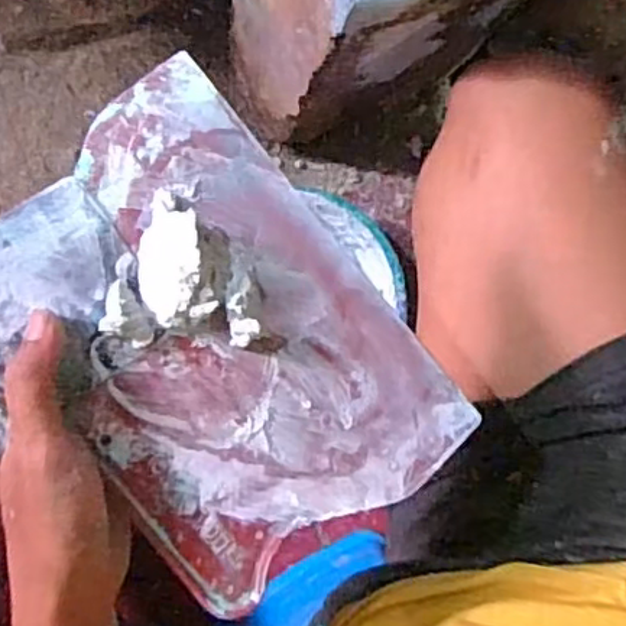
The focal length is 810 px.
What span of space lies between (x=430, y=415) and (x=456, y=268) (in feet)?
0.50

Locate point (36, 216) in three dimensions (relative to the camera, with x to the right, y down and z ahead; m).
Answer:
(-0.112, -0.039, 0.317)

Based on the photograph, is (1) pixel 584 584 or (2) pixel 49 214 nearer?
(2) pixel 49 214

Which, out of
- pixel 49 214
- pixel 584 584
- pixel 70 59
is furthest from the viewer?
pixel 70 59

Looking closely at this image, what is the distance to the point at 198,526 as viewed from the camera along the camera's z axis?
346mm

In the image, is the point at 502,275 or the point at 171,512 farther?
the point at 502,275

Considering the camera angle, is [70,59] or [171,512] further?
[70,59]

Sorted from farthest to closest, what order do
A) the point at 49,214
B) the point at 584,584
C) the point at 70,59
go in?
the point at 70,59 → the point at 584,584 → the point at 49,214

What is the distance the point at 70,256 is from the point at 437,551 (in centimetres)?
31.2

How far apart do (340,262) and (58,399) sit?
0.14 m

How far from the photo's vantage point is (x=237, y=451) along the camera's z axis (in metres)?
0.35

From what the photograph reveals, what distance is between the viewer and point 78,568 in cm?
31.5

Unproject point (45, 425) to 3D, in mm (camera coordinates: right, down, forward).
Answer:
(-100, 42, 302)

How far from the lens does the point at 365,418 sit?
374mm

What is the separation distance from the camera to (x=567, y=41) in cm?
58.5

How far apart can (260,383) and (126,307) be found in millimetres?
69

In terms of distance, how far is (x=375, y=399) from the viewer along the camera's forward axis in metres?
0.38

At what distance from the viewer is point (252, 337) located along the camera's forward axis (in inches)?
13.39

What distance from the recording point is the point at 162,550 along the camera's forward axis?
34.3 cm

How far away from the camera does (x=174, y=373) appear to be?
0.34 metres

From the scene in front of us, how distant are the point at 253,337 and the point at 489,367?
20.6cm

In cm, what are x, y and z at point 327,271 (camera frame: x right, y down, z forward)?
(0.6, -1.9, 36.7)

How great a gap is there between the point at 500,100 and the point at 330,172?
298 millimetres
